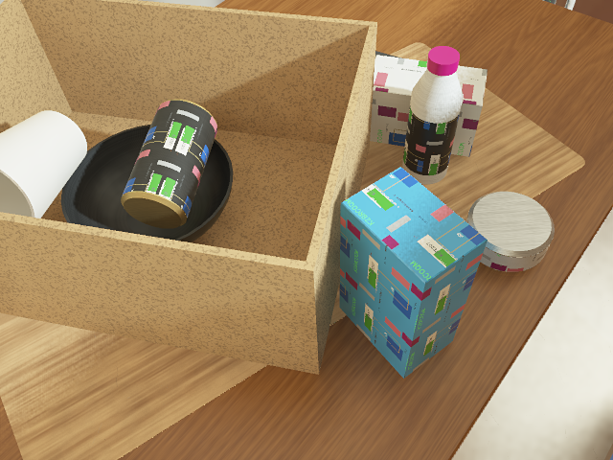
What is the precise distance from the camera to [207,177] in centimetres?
66.4

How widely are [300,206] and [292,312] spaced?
22.0 cm

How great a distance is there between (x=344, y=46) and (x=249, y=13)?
0.102m

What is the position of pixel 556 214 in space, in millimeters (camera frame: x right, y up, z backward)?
(272, 17, -638)

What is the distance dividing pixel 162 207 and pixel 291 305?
0.615 feet

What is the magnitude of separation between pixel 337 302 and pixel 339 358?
6.0 centimetres

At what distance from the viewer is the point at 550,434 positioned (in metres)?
1.240

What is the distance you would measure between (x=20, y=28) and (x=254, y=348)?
1.464 ft

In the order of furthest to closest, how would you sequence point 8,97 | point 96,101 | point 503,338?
point 96,101
point 8,97
point 503,338

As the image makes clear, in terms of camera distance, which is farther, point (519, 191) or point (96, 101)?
point (96, 101)

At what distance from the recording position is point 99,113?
2.497 ft

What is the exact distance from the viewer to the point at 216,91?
68.6 cm

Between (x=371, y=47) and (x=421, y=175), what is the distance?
0.169 meters

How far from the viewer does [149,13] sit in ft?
2.036

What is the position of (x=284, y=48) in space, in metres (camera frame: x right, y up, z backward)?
(-0.023, 0.192, -0.617)

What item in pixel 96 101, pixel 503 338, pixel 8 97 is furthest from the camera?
pixel 96 101

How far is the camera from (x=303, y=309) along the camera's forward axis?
445 millimetres

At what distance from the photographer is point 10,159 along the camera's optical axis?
20.32 inches

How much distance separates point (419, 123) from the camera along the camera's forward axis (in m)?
0.607

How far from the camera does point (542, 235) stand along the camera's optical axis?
0.577 m

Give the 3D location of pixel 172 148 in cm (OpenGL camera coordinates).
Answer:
(-13.1, 8.0, -57.3)

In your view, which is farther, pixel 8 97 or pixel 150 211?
pixel 8 97

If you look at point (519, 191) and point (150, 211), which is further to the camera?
point (519, 191)
